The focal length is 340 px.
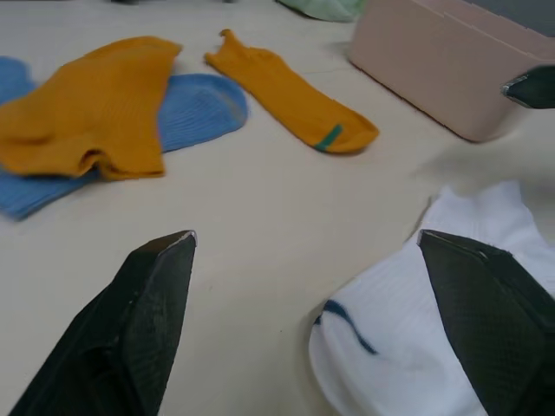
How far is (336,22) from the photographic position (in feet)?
1.95

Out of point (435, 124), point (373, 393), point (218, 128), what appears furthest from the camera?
point (435, 124)

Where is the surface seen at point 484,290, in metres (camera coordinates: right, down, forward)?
(0.043, 0.018, 0.072)

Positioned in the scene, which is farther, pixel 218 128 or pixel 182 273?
pixel 218 128

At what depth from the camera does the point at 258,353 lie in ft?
0.51

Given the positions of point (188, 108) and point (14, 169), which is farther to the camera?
point (188, 108)

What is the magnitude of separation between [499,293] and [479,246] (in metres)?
0.01

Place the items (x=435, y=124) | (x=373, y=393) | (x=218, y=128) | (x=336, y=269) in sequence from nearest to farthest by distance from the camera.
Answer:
(x=373, y=393) < (x=336, y=269) < (x=218, y=128) < (x=435, y=124)

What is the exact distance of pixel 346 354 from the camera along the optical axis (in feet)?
0.54

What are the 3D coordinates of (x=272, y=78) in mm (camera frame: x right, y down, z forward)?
(-6, -132, 352)

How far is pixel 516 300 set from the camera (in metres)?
0.06

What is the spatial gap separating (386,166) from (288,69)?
0.17 meters

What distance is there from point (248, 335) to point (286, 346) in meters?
0.02

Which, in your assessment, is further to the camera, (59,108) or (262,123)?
(262,123)

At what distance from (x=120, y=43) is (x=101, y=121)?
12.2cm

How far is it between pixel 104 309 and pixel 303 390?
0.380 ft

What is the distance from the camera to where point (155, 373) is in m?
0.07

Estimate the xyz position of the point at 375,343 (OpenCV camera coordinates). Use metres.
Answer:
(0.049, 0.069, 0.172)

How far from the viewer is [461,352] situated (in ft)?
0.27

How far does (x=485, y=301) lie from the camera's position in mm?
71

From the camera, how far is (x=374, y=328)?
0.18 metres

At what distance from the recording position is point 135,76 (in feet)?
0.87

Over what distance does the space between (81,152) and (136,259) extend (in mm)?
140
